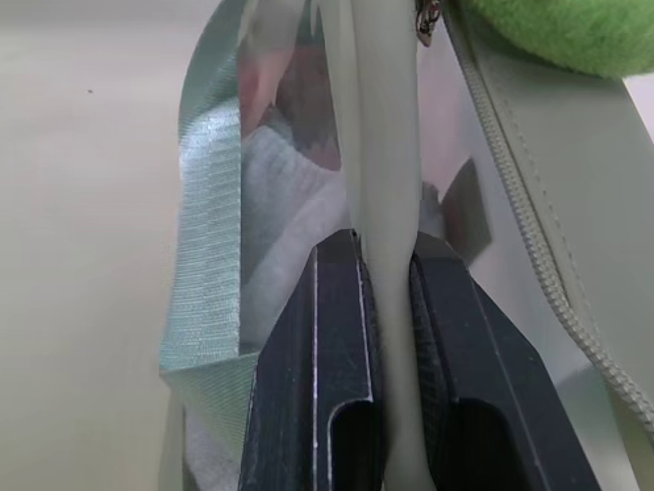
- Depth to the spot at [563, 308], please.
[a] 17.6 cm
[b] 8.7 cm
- b
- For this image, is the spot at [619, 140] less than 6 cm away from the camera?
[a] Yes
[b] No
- b
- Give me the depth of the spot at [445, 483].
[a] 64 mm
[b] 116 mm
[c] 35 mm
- a
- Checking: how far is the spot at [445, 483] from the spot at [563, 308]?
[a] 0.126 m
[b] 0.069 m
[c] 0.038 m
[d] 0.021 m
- c
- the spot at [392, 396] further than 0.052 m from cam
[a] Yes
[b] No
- a
